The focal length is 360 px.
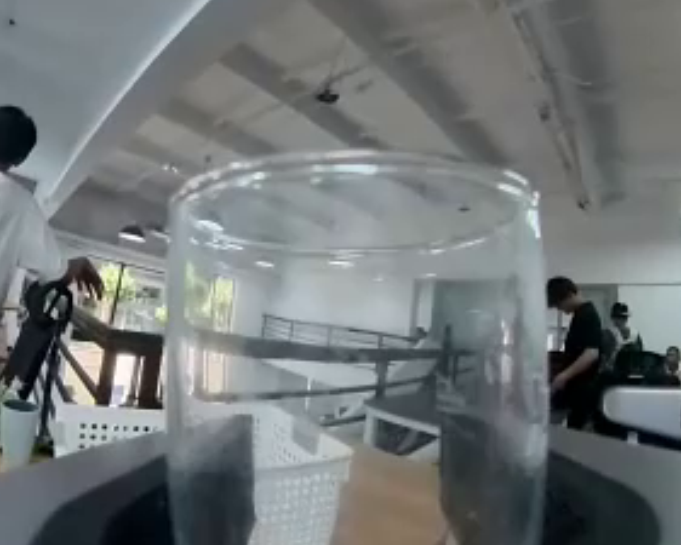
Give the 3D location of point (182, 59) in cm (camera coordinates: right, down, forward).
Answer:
(-68.4, -90.9, 134.6)

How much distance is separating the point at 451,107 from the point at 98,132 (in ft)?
11.344

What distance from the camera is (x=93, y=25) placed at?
9.213 feet

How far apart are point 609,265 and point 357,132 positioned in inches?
172.74

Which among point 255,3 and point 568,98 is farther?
point 568,98

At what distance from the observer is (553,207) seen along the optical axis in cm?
555.3

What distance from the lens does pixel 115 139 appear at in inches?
86.77

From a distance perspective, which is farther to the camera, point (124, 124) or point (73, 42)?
point (73, 42)

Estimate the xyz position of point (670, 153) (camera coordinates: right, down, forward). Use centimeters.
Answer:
(399.2, -136.6, 335.9)

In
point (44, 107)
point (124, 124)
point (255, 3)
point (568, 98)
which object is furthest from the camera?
point (44, 107)

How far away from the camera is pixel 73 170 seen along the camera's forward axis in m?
2.927

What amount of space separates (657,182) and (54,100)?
8625 mm

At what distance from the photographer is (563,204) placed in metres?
5.440

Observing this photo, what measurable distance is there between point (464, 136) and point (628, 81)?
1.961m

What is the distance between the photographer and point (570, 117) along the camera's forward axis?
124.55 inches

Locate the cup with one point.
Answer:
(357, 454)

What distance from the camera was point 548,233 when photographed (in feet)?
18.308

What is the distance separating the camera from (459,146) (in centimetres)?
418.5
